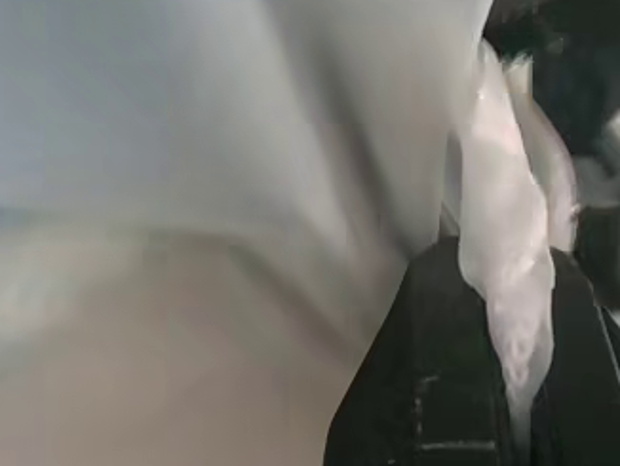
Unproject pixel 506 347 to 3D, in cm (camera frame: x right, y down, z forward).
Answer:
(1.8, 1.0, 6.7)

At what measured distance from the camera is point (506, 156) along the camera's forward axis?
0.232 feet

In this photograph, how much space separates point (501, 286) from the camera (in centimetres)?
7.0

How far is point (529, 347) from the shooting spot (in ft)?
0.22

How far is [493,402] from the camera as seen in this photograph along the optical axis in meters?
0.06

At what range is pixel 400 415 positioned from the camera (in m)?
0.06

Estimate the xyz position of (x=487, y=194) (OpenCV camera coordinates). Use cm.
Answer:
(1.7, -0.4, 7.2)

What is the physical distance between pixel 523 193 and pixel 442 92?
0.042ft

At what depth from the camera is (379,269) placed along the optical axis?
84mm

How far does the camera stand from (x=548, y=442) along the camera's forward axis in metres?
0.06

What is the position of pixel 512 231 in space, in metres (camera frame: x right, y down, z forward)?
(0.020, 0.000, 0.071)

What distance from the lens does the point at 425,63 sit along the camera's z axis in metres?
0.07

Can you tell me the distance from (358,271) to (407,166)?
1.5cm

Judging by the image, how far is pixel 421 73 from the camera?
0.236 feet
